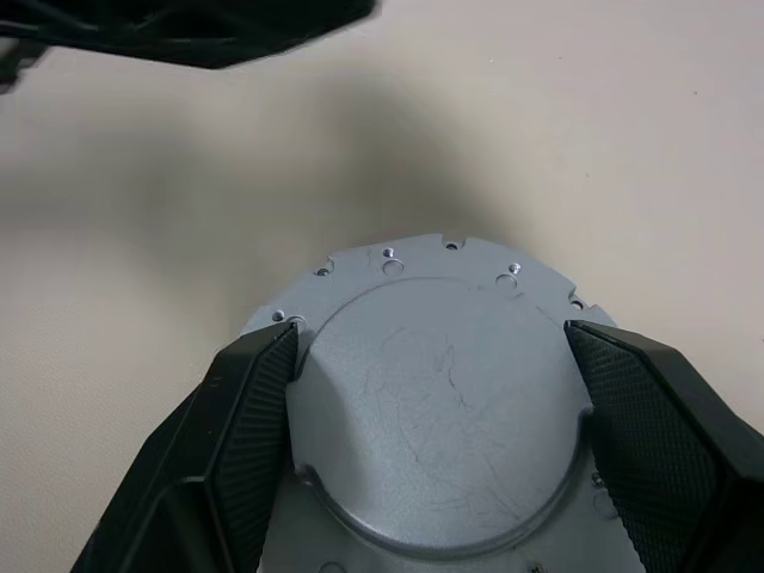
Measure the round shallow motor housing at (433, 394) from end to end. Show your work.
Actual size ≈ 5.2 cm
Edge pixels: (304, 358), (577, 435)
Size in pixels = √((577 - 304)² + (435 - 358)²) = 284 px
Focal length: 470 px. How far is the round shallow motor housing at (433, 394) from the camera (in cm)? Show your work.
Distance = focal length · actual size / size in pixels = 470 · 5.2 / 284 = 8.6 cm
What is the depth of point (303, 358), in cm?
9.4
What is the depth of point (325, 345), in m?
0.094
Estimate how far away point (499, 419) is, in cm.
8.4
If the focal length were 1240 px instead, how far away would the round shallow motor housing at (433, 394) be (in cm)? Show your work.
Distance = focal length · actual size / size in pixels = 1240 · 5.2 / 284 = 22.7 cm
